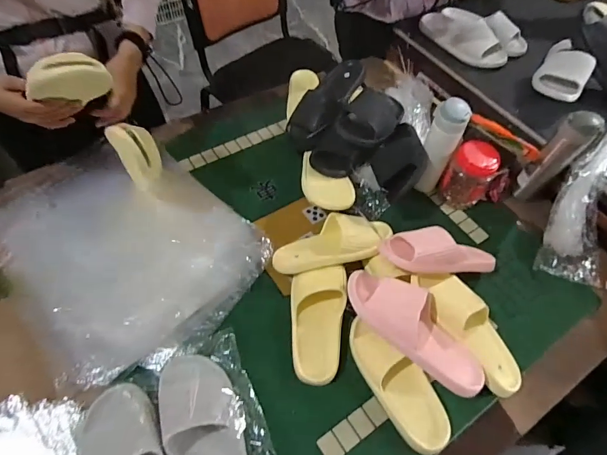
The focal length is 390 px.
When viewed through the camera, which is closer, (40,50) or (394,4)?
(40,50)

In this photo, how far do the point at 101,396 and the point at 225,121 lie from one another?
0.720 metres

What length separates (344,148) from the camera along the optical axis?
80.5cm

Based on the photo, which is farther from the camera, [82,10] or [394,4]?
[394,4]

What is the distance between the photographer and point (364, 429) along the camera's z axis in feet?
2.044

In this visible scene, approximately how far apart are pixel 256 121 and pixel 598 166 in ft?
2.746

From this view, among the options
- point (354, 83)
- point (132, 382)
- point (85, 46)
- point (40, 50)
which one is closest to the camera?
point (132, 382)

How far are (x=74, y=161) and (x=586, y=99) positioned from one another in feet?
4.055

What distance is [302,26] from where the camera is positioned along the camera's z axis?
2348 millimetres

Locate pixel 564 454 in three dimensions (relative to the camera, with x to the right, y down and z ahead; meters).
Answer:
(0.599, 0.519, 0.867)

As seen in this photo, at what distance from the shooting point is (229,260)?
2.499ft

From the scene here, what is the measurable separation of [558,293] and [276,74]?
129.6cm

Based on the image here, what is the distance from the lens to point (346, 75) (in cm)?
97.1

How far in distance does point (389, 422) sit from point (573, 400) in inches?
23.30

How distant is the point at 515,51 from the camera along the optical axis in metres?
1.077

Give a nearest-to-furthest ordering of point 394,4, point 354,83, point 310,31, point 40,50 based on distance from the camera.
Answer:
point 40,50, point 354,83, point 394,4, point 310,31

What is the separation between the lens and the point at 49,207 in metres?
0.794

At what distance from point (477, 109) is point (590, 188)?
380 millimetres

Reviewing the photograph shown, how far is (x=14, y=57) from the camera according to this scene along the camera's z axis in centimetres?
72.5

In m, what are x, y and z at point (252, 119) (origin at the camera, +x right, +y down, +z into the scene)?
(-0.144, -0.305, 1.104)

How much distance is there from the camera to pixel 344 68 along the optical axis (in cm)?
96.1

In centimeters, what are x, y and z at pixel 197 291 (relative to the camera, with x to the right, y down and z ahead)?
(-20.0, 12.1, 74.5)

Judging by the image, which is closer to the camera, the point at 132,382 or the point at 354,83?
the point at 132,382
